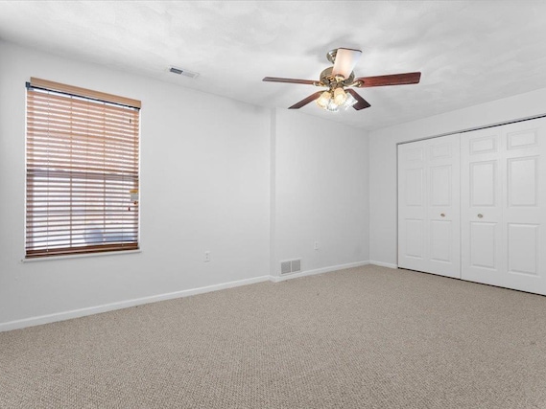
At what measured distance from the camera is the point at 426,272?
466 centimetres

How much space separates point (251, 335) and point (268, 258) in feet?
6.06

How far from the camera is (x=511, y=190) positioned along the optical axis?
149 inches

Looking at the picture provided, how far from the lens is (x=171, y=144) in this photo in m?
3.38

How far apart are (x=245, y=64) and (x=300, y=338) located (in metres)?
2.58

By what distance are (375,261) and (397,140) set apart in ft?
7.15

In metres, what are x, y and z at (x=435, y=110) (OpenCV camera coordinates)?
(2.36, -1.37, 4.25)

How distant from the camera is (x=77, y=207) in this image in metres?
2.85

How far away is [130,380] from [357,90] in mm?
3563

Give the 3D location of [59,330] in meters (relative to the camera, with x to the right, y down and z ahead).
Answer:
(-1.81, 1.07, 2.50)

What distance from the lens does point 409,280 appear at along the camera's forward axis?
13.9 ft

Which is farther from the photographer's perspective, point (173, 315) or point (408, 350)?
point (173, 315)

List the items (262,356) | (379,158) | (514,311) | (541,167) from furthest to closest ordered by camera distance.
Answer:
(379,158), (541,167), (514,311), (262,356)

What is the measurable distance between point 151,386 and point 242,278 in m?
2.26

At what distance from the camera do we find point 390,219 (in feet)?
16.9

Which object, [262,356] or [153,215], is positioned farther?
[153,215]

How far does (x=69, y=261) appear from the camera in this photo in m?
2.80

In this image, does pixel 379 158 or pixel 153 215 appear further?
pixel 379 158

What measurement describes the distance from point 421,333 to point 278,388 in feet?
4.63

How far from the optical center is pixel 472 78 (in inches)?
125

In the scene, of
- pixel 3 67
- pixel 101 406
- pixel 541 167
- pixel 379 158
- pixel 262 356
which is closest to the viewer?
pixel 101 406

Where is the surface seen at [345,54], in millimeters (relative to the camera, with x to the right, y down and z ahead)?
(578, -1193, 2323)

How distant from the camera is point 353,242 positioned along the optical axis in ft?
16.9
